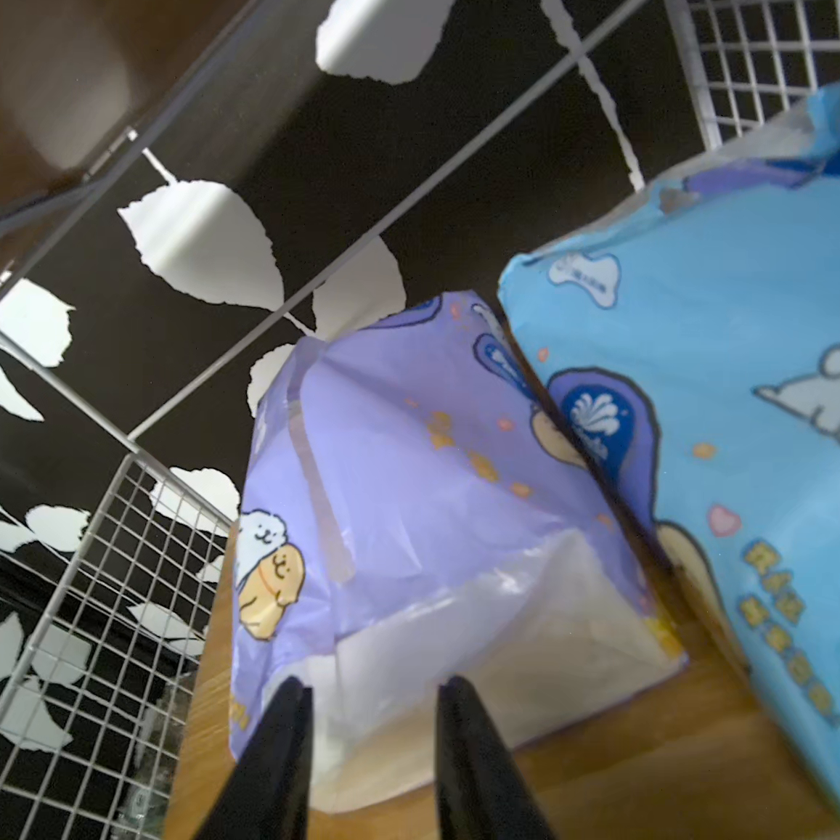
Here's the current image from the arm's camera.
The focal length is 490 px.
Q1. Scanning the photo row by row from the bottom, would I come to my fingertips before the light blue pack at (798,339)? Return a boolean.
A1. True

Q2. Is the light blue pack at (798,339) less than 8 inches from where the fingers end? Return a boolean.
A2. True

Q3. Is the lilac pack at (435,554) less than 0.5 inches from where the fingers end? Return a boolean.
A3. False

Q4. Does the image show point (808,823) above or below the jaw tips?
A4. Below

